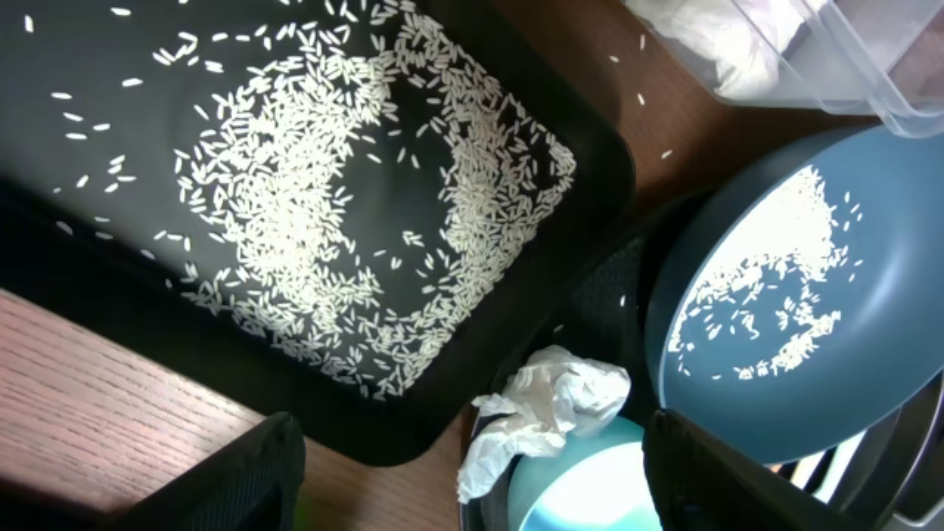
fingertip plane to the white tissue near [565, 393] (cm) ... 11.7
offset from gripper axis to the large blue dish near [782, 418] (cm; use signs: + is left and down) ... [-19.4, +14.4]
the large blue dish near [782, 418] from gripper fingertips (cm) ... 28.8
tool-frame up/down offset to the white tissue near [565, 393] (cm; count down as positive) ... +9.0
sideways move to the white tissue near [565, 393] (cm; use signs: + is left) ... -4.6
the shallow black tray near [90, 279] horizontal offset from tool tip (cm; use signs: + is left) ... +15.8
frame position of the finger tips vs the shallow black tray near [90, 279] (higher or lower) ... lower
